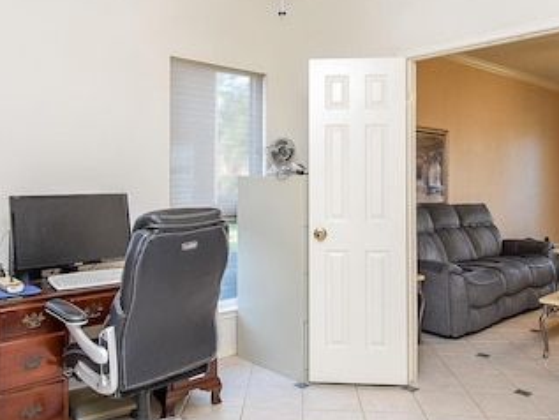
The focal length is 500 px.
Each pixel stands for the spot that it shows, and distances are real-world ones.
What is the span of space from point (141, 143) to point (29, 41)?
0.90 metres

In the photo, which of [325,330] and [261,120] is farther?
[261,120]

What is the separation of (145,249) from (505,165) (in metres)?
5.90

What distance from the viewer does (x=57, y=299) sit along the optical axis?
2200mm

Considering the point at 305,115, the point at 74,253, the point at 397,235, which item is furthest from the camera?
the point at 305,115

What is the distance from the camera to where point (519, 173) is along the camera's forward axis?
6932 mm

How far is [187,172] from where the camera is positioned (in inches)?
140

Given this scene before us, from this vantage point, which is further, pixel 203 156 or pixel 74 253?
pixel 203 156

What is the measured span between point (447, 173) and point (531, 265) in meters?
1.28

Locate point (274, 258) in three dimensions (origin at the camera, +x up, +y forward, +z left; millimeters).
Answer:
(-326, 3407, 50)

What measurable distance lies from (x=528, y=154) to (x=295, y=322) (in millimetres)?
5226

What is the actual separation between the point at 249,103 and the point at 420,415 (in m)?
2.49

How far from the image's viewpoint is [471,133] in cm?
607

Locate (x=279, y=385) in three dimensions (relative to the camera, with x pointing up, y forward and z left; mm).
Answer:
(-1129, 3252, 14)

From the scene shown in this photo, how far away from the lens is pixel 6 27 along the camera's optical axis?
2.59m

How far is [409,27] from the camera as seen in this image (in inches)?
130

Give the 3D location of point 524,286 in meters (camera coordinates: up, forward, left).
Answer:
(-0.73, 5.05, -2.35)

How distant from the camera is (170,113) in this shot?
339 cm

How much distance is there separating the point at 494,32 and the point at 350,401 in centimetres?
232

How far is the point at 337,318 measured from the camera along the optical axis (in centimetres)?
328

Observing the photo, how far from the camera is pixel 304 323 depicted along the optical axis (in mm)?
3295

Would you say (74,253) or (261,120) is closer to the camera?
(74,253)

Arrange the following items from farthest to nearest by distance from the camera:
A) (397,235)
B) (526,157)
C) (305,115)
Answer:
(526,157), (305,115), (397,235)
